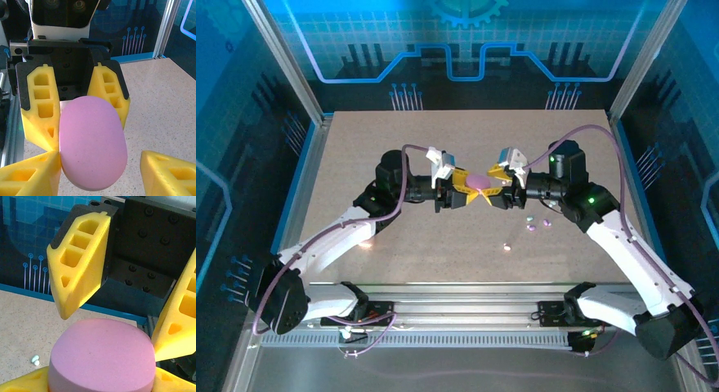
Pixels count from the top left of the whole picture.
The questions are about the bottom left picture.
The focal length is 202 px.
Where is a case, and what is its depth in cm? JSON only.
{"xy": [102, 364], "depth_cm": 6.6}
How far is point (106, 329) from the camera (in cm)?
8.6
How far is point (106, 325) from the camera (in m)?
0.089
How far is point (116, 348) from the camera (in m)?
0.074
